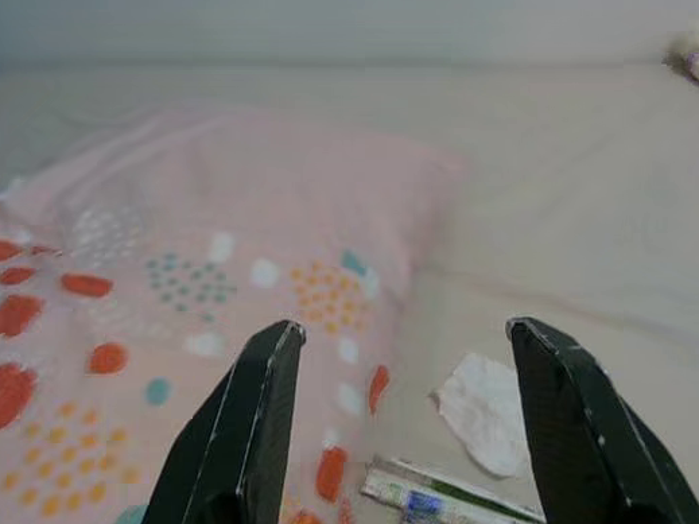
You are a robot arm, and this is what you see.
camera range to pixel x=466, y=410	461 mm
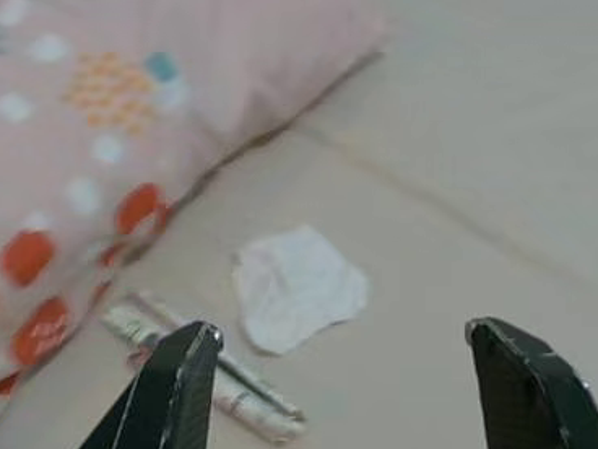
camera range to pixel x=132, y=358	419 mm
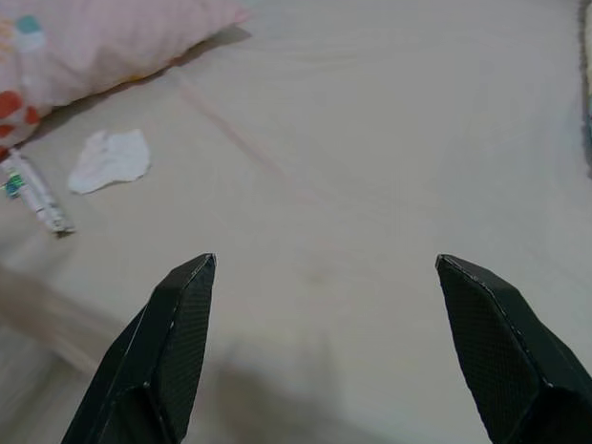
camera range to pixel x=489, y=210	449 mm
